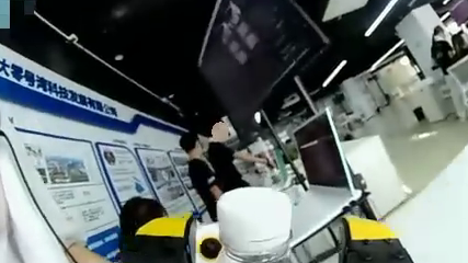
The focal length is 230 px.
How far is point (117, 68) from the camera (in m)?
2.569
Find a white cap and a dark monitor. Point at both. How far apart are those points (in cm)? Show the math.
White cap: pixel (254, 223), depth ~ 8.8 cm
Dark monitor: pixel (327, 151), depth ~ 64.3 cm
Gap across the image ~ 19.0 cm
Depth gap = 64.3 - 8.8 = 55.5 cm
Total distance = sqrt(gap across the image**2 + depth gap**2) = sqrt(19.0**2 + 55.5**2) = 58.7 cm
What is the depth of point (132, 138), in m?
2.521
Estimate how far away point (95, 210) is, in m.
1.277
